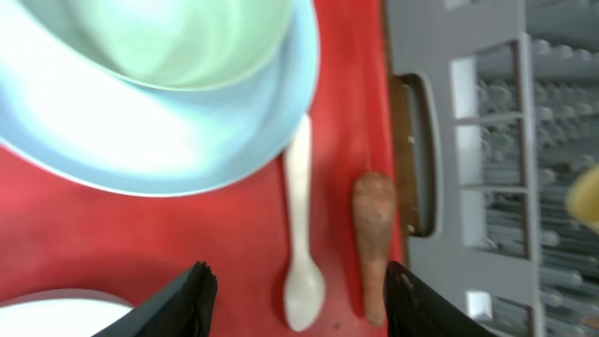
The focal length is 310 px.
1. How far off is the light blue plate near (187, 160) from whoever took this picture?
Close to 167 millimetres.
2. In this picture, how far from the camera is the carrot-like stick near (375, 233)?
I'd say 225 millimetres.
3. Check: the white spoon near (301, 233) nearer than 90 millimetres to camera?
No
4. distance from camera to the spot at (257, 149)?
It's roughly 183 millimetres from the lens.
5. Given 90 millimetres, is the spot at (311, 21) nearer the camera than that?
No
6. What depth does the camera see the spot at (347, 153) at?
The spot at (347, 153) sits about 241 millimetres away.
7. Tell me how far into the scene the spot at (423, 51) sits, measured from the camera.
That's 245 millimetres.
